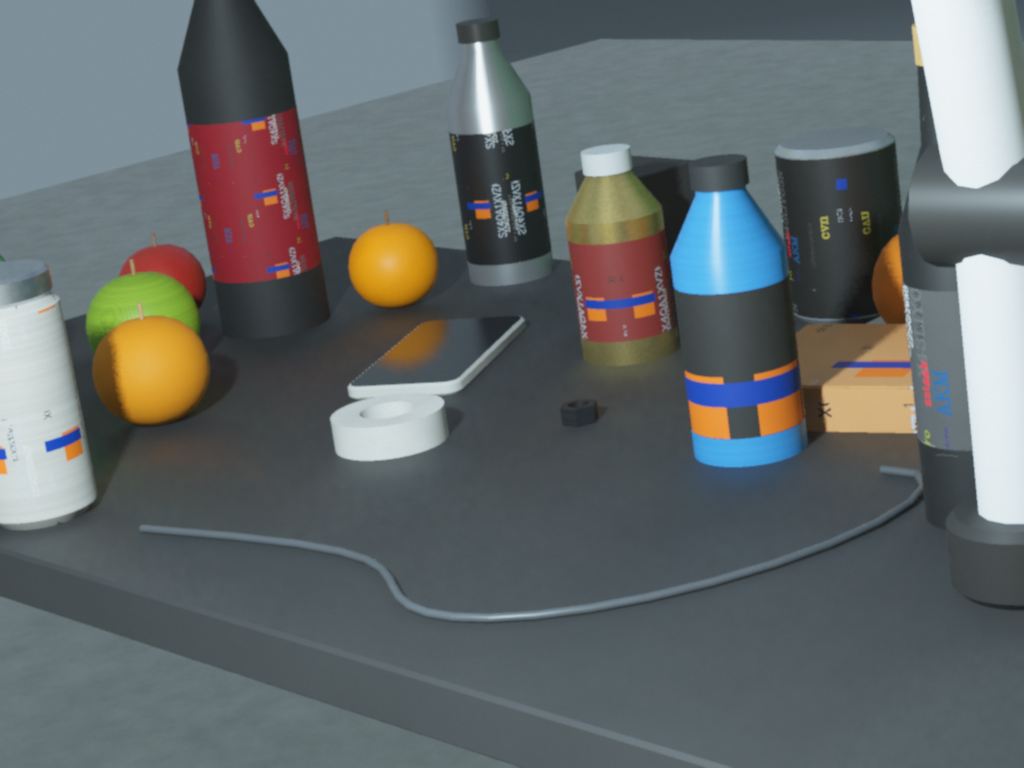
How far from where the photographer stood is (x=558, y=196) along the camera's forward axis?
5.321m

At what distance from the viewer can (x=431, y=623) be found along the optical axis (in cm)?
111.4

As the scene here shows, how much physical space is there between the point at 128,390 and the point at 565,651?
50.0 centimetres

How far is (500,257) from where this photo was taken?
5.701 feet

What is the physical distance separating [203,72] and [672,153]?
4.032 m

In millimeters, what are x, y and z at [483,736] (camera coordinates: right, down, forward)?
(-12, 148, 1033)

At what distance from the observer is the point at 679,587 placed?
1.104 metres

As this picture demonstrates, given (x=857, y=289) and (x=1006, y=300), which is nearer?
(x=1006, y=300)

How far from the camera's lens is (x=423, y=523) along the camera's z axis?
4.114ft

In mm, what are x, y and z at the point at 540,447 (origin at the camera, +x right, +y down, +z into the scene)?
(16, 35, 1354)

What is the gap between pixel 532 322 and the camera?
1628 mm

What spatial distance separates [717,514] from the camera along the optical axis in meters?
1.205

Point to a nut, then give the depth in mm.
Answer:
(579, 412), 1380 mm

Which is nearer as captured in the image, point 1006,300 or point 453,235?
point 1006,300

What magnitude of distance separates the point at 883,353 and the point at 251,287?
19.99 inches

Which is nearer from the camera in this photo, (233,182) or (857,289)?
(857,289)

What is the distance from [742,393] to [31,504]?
387 mm

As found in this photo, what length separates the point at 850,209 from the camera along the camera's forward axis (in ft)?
4.888
